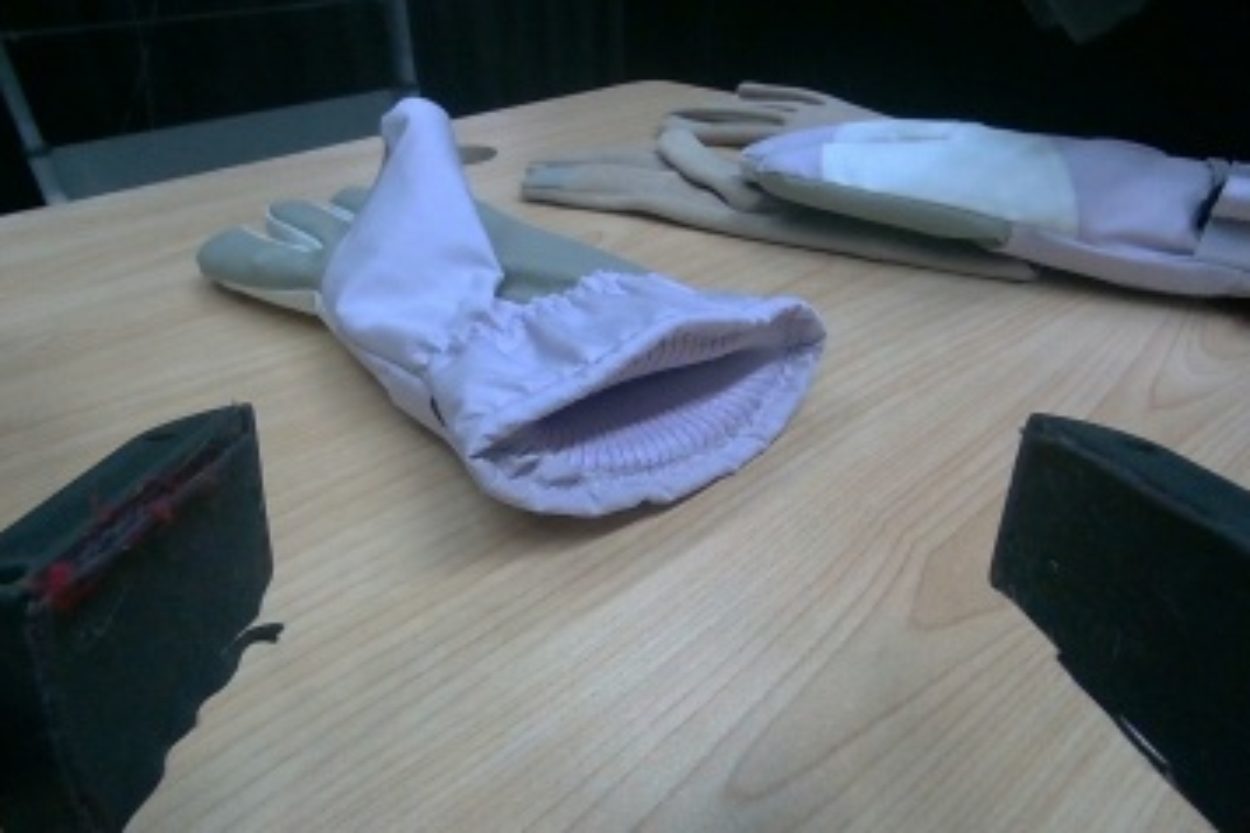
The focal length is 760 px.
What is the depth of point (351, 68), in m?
1.203
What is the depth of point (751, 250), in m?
0.336
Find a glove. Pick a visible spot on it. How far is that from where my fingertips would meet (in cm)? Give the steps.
Where the fingertips would meet: at (625, 464), depth ≈ 11.4 cm
Glove: at (1139, 218), depth ≈ 26.8 cm
Forward = object depth − fingertip depth = 26.8 − 11.4 = 15.4 cm
Right of the fingertips ≈ 19.7 cm
Down from the fingertips ≈ -7.7 cm
Distance = √(forward² + right² + down²) = √(15.4² + 19.7² + (-7.7)²) = 26.2 cm
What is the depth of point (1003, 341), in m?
0.262
